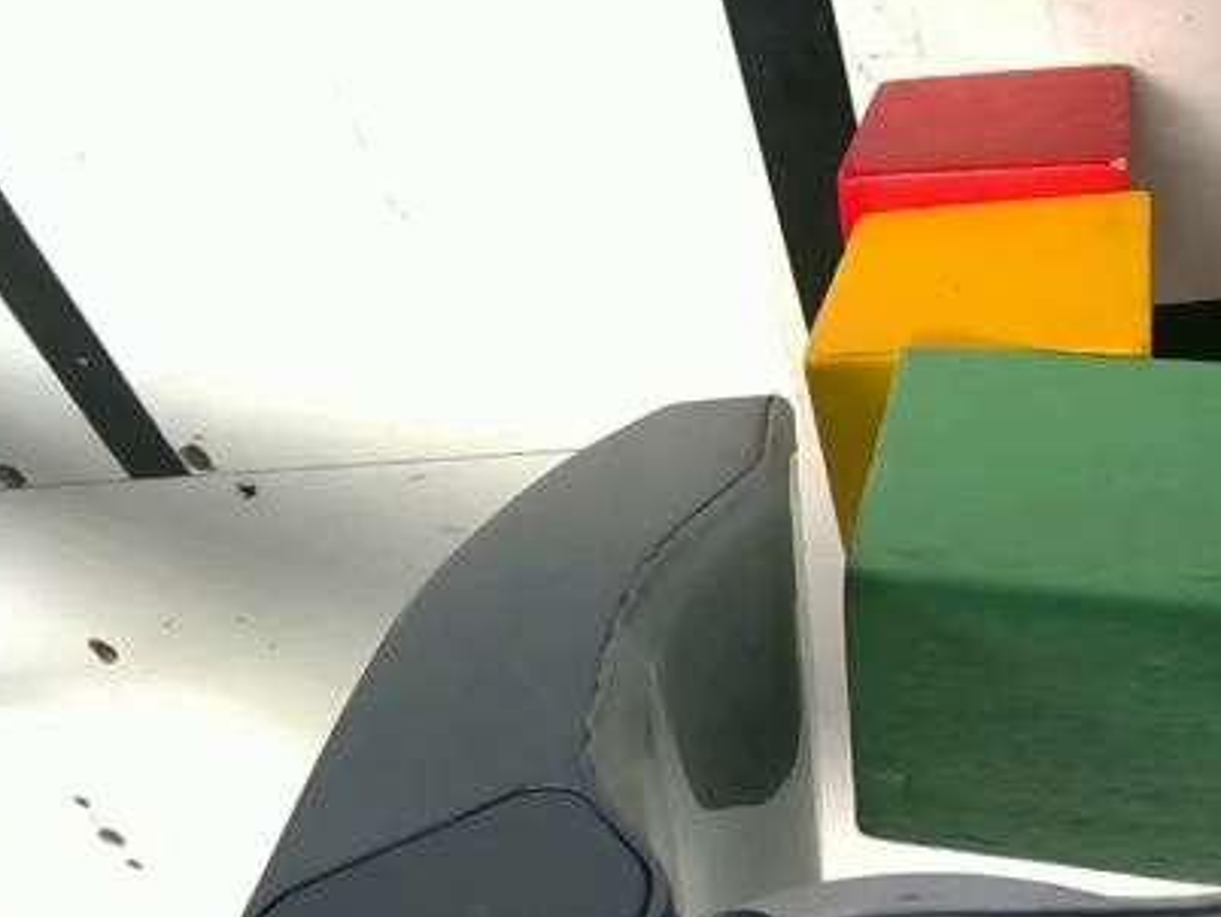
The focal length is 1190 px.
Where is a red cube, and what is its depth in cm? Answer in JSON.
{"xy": [988, 113], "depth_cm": 17.9}
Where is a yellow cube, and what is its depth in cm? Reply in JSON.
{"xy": [988, 293], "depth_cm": 14.6}
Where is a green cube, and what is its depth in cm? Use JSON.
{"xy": [1067, 611], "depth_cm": 10.0}
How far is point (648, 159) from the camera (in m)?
0.217
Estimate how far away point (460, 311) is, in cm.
24.8
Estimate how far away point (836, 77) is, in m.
0.200
